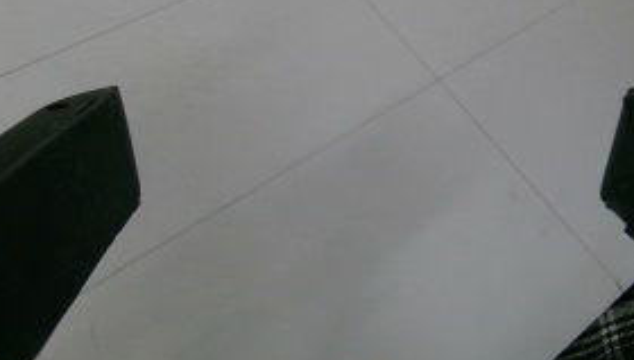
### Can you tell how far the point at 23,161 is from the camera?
6.5 cm.

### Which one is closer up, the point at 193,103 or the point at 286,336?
The point at 286,336.

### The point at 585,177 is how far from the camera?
19.5 cm.

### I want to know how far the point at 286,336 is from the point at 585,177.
13.3 cm.

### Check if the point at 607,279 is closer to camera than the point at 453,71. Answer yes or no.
Yes.

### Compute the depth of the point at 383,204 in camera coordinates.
18.4 cm.

